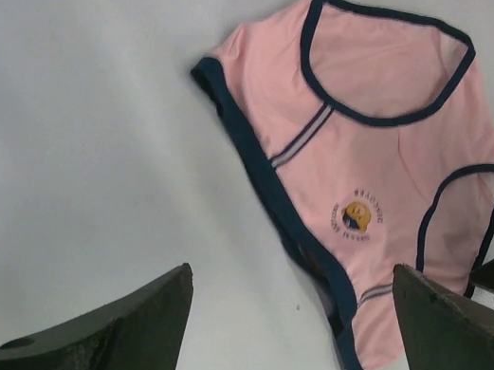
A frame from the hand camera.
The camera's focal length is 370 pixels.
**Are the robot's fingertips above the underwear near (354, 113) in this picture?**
No.

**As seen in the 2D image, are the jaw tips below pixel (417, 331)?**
No.

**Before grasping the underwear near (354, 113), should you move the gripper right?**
Yes.

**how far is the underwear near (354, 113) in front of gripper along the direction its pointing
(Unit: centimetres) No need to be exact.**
About 16 cm.

